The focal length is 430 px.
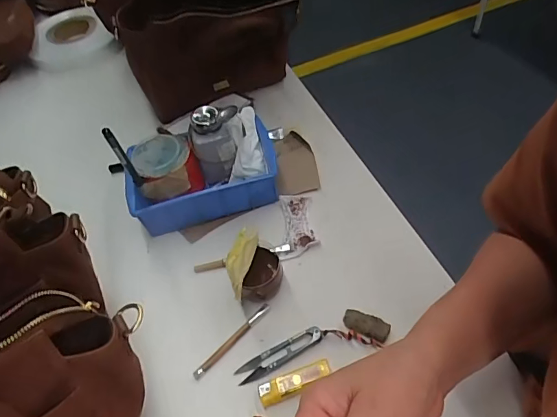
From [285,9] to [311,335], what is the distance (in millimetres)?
487

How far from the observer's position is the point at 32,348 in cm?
32.9

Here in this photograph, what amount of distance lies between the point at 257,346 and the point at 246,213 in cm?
19.1

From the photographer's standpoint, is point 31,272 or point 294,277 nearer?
point 31,272

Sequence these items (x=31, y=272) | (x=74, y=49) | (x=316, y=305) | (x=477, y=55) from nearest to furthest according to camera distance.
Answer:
(x=31, y=272) → (x=316, y=305) → (x=477, y=55) → (x=74, y=49)

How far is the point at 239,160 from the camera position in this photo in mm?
594

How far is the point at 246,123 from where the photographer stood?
622 mm

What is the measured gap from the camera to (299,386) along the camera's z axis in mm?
451

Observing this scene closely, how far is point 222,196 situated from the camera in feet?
1.914

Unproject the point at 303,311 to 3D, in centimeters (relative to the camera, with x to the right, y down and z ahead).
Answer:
(3.1, 12.3, 51.3)

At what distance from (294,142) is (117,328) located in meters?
0.406

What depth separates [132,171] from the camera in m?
0.558

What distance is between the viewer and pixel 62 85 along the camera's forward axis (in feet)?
3.164

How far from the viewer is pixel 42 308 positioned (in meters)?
0.352

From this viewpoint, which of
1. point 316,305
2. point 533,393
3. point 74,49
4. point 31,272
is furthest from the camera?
point 74,49

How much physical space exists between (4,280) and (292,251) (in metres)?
0.306

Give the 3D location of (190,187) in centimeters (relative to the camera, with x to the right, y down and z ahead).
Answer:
(-12.1, -2.9, 60.8)

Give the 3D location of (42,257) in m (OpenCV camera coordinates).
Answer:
(-0.217, 0.045, 0.415)

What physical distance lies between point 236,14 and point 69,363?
20.23 inches

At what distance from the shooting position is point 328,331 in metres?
0.481

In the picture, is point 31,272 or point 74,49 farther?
point 74,49

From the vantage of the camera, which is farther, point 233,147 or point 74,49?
point 74,49

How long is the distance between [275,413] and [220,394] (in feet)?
0.208
